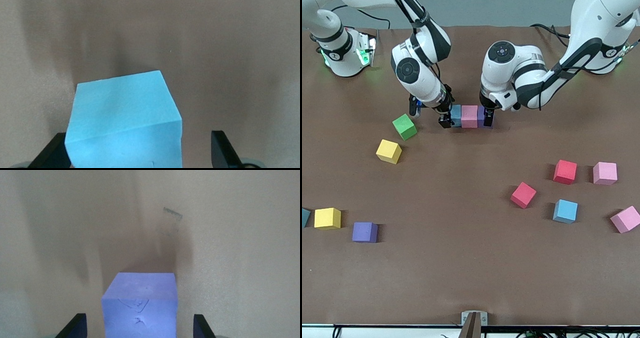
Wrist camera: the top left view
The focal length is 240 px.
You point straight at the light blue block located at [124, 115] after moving 0.006m left and 0.029m up.
